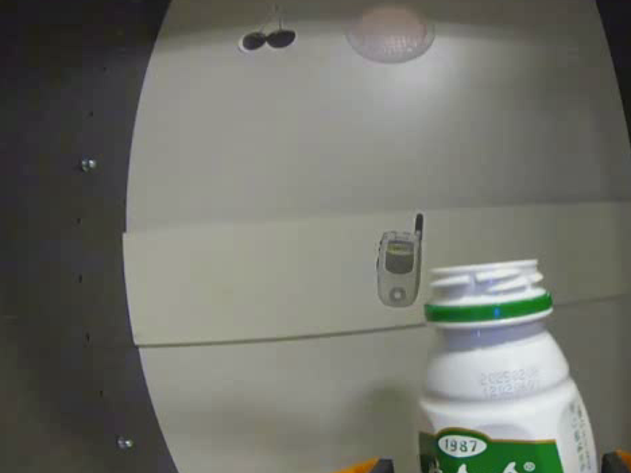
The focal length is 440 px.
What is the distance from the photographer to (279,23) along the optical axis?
0.27m

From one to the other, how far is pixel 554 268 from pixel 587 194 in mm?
64

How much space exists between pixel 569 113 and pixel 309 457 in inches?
12.00

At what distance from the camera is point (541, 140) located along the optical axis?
0.24 meters

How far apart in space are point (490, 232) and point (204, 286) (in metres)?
0.17

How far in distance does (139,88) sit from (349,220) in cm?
17.9

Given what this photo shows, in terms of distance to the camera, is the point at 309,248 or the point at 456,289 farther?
the point at 309,248

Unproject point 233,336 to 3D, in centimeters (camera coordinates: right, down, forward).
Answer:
(-4.9, 6.1, 23.6)

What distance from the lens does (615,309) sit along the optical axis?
0.23 metres

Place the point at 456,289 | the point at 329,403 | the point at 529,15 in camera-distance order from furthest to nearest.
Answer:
the point at 529,15 → the point at 329,403 → the point at 456,289

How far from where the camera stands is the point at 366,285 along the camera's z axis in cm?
23.7

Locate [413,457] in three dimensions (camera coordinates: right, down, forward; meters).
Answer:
(0.047, 0.150, 0.224)

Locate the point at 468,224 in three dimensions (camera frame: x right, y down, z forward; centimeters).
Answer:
(8.8, -0.8, 23.9)

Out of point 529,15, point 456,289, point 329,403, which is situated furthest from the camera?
point 529,15

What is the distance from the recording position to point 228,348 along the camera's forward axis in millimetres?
236

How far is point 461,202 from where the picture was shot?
0.24 meters

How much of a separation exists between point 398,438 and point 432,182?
0.569 feet

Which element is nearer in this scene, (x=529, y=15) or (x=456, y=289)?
(x=456, y=289)

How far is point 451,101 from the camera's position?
25.1 centimetres

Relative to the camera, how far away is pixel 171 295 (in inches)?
9.49

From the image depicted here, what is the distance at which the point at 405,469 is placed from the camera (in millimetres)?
225

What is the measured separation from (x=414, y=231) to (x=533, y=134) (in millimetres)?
109
